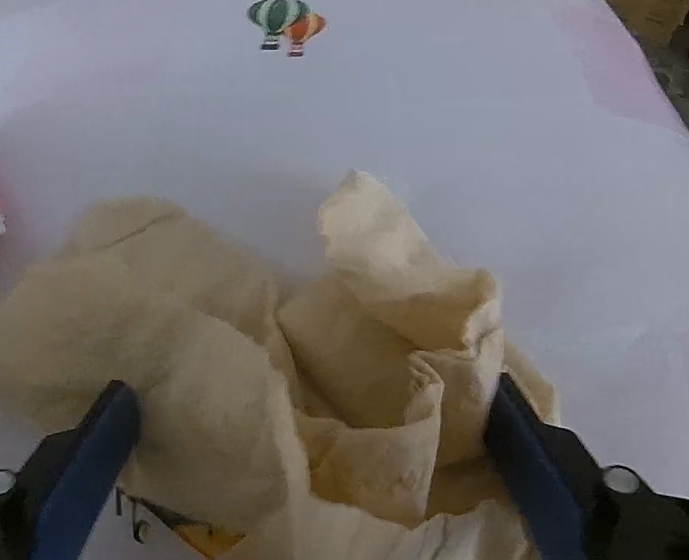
Which of the crumpled tan paper at (x=311, y=368) or the point at (x=273, y=494) is the shorter distance from the camera?
=> the point at (x=273, y=494)
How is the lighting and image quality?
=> The lighting is dim and the image is somewhat soft and grainy.
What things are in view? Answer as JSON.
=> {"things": ["crumpled tan cloth or paper", "white surface with printed hot air balloons", "two dark blue and black gripper fingers"]}
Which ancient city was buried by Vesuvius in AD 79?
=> Pompeii
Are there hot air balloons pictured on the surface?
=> Yes, there are.
